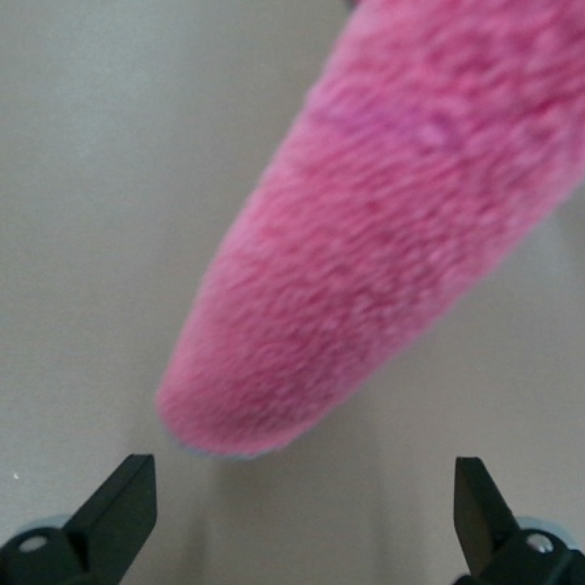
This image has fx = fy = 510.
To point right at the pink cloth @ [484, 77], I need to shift 4.3 cm right and 11.1 cm up.
